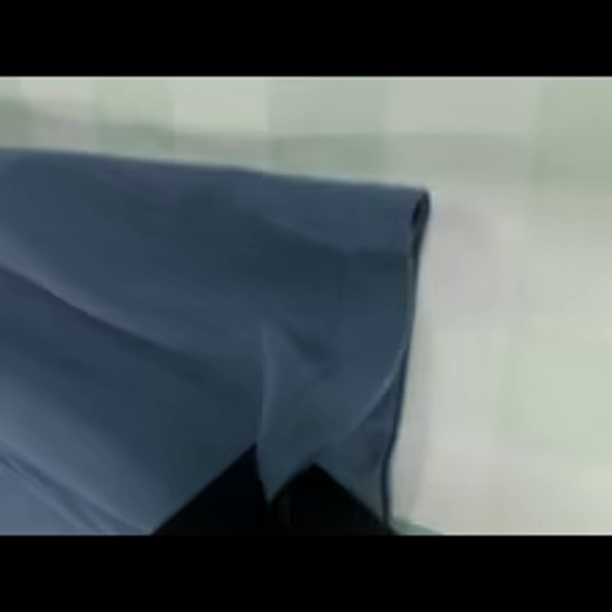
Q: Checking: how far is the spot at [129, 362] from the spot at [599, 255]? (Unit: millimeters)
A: approx. 167 mm
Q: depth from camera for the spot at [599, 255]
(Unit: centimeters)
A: approx. 16.5 cm
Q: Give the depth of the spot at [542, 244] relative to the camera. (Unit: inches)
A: approx. 6.8 in
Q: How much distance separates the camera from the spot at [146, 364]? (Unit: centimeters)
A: approx. 24.6 cm
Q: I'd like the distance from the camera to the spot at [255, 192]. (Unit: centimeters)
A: approx. 21.4 cm
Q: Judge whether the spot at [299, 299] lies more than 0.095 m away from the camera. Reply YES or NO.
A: YES
